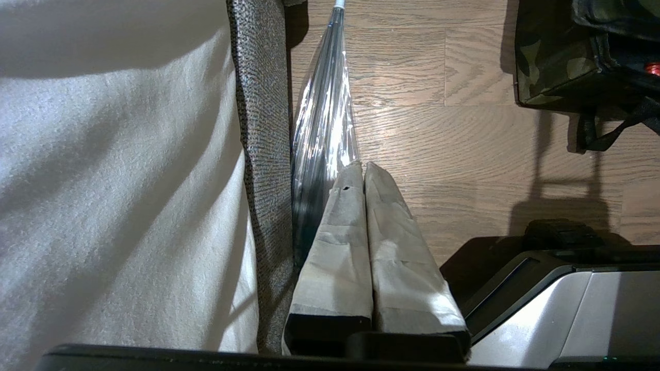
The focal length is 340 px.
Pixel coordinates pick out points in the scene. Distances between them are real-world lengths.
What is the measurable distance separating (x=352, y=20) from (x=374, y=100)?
0.138 m

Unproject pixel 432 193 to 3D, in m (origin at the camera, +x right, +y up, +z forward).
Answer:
(0.186, -0.005, 0.615)

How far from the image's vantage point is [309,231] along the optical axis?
55.7 centimetres

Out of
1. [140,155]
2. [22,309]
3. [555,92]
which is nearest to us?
[22,309]

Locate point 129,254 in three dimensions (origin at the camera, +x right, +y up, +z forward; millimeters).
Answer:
(-89, -28, 145)

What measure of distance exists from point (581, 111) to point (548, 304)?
35.0 cm

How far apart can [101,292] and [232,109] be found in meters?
0.148

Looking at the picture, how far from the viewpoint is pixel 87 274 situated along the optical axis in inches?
4.94

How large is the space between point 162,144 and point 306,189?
1.310 ft

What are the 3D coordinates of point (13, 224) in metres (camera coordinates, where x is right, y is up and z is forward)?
(-0.097, -0.010, 0.101)

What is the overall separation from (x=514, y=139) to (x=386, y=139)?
226 mm

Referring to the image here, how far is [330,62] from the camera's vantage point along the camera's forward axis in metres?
0.565

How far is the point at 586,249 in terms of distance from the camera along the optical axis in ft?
1.390

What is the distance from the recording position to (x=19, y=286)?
103 mm

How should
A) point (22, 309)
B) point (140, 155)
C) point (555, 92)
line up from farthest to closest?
point (555, 92) → point (140, 155) → point (22, 309)

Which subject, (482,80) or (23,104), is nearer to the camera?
(23,104)

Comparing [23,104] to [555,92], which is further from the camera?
[555,92]

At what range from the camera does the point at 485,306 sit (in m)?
0.453

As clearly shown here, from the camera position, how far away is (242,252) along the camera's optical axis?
0.837 feet

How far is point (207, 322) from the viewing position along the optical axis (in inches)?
8.04

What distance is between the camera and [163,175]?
16.4 cm

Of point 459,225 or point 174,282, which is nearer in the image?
point 174,282

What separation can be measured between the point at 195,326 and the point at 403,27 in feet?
1.825
